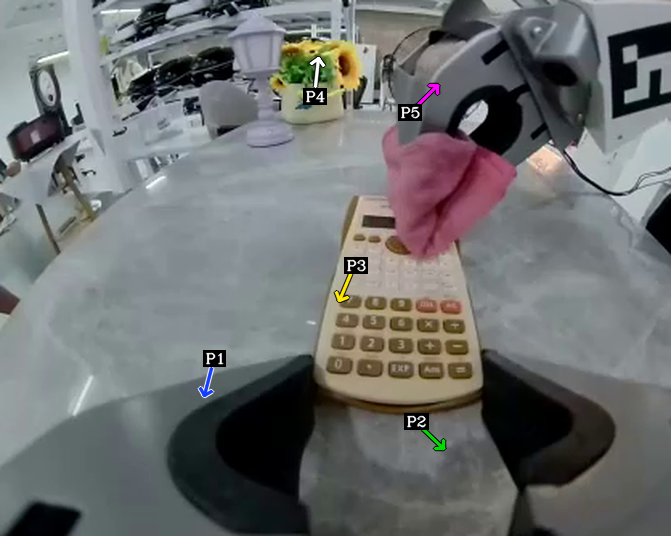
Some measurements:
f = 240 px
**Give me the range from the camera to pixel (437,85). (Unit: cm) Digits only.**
9.0

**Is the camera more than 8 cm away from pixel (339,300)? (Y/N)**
Y.

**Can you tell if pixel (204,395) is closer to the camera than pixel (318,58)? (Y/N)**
Y.

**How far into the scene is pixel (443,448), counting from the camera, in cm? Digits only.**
8.2

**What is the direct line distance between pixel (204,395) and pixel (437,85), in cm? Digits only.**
20.0

